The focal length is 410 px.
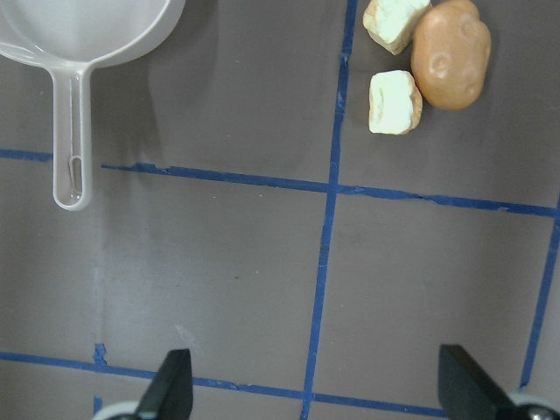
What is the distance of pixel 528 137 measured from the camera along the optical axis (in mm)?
410

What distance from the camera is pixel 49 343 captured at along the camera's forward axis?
0.474 metres

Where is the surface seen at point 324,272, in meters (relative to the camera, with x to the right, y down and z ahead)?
(0.046, 0.068, 0.443)

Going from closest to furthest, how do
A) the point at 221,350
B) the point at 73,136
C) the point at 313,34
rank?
the point at 73,136 → the point at 313,34 → the point at 221,350

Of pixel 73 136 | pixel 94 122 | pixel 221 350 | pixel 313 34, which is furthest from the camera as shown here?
pixel 221 350

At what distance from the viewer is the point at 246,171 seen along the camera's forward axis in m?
0.430

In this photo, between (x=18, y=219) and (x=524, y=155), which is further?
(x=18, y=219)

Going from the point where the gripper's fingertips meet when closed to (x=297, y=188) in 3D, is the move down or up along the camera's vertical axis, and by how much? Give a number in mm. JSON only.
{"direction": "up", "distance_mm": 80}

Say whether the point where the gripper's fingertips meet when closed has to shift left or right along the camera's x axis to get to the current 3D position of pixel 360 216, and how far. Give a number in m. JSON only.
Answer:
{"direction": "right", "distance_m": 0.072}

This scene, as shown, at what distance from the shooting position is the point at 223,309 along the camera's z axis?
45.6 cm

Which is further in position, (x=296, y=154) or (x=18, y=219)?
(x=18, y=219)

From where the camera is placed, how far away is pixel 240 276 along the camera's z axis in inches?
17.66

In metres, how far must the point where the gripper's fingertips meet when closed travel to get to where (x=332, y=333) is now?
0.307

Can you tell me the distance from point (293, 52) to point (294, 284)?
0.800 ft

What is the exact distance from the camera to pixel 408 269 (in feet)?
1.435

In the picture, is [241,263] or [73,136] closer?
[73,136]

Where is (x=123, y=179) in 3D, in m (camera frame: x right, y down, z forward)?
(-0.170, -0.033, 0.439)

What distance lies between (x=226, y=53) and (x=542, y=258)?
393 millimetres

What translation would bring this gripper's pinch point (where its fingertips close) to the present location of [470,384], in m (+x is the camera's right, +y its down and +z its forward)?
(0.044, -0.006, -0.041)

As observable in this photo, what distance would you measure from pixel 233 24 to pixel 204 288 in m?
0.280

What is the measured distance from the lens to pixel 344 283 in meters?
0.444

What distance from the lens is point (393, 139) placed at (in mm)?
417

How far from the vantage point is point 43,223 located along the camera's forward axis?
0.452m

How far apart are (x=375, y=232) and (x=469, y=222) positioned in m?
0.097

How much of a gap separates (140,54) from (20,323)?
337 millimetres

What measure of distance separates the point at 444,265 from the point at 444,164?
0.107 metres

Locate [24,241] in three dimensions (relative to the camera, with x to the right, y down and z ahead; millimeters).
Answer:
(-289, 36, 456)
